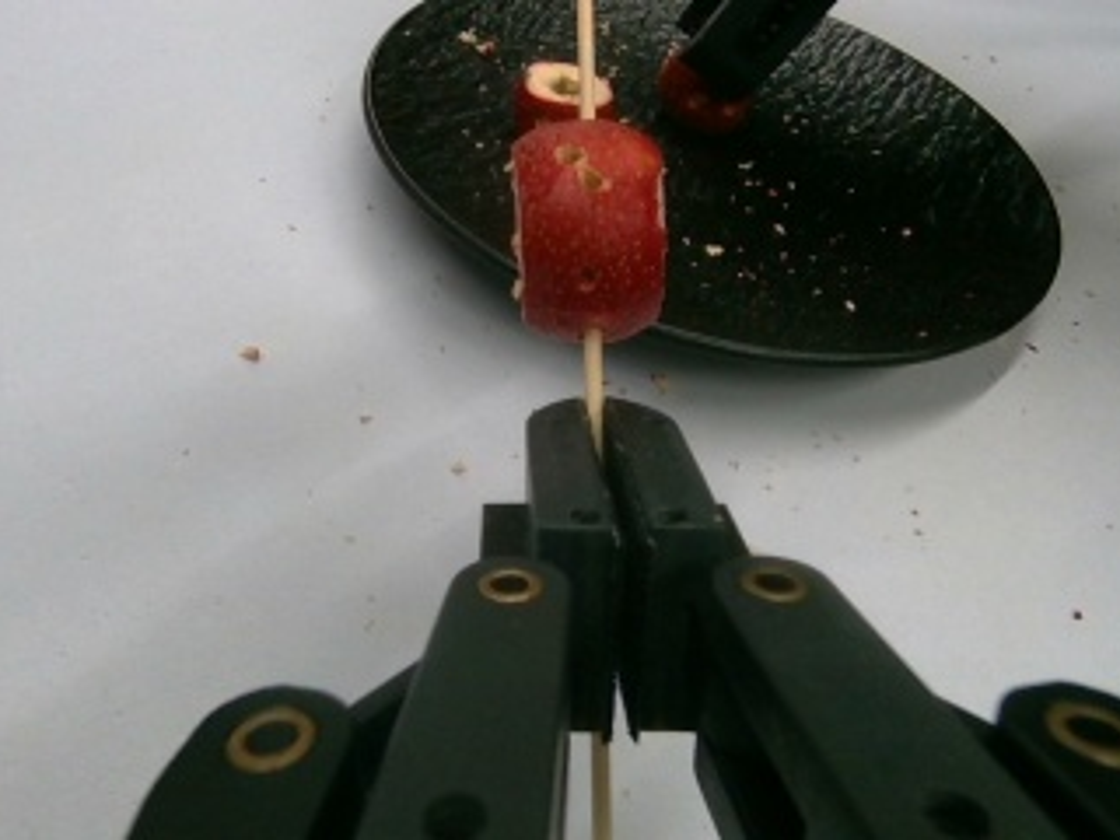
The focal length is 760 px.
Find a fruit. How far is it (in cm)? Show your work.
Location: (589, 162)
Opposite edges: (586, 120), (593, 326)
Size in pixels = sqrt((593 - 586)**2 + (326 - 120)**2) = 206 px
Physical size ~ 2.4 cm
Depth = focal length * physical size / size in pixels = 760 * 2.4 / 206 = 8.9 cm
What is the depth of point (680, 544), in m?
0.08
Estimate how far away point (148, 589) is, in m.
0.14
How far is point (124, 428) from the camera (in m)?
0.16
